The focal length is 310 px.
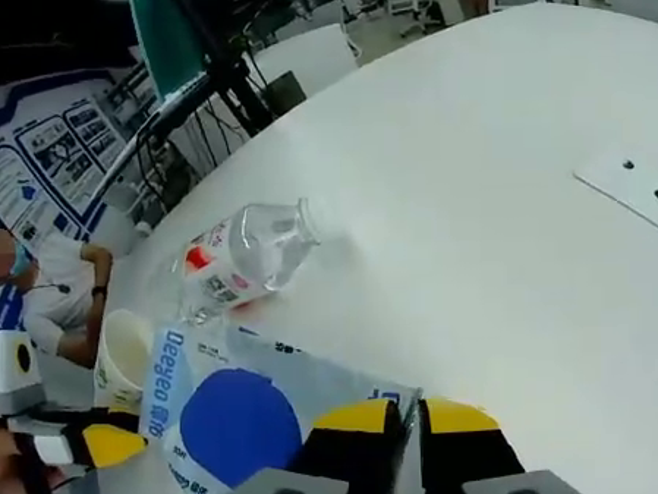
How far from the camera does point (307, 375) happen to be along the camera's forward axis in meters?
0.15

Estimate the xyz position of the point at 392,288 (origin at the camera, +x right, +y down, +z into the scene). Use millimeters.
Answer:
(36, 23, 172)

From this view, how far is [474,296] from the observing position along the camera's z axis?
142 millimetres

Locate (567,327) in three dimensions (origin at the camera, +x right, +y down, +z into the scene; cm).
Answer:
(10.5, 3.6, 10.5)

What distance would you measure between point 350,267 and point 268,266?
5.3 cm

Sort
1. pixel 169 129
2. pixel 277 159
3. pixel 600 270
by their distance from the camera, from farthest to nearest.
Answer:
pixel 169 129
pixel 277 159
pixel 600 270

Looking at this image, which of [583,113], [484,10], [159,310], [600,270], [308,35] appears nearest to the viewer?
[600,270]

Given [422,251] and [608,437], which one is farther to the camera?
[422,251]

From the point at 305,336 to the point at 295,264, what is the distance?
0.05m

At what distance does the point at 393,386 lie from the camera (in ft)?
0.41

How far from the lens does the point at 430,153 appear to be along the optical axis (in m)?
0.23

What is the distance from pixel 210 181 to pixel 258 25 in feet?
15.52

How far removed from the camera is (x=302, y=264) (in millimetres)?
226

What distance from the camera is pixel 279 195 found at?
1.029 ft

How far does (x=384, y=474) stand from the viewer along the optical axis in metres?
0.06

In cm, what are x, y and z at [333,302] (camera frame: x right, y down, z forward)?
(0.2, 3.4, 18.8)

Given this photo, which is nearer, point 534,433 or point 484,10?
point 534,433

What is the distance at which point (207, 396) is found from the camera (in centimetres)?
18.2

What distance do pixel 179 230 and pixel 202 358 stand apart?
0.899ft

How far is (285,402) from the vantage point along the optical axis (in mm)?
150

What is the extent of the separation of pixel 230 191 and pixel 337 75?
1.69m

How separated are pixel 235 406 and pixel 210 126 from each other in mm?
1741

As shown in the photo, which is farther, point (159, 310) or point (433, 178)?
point (159, 310)
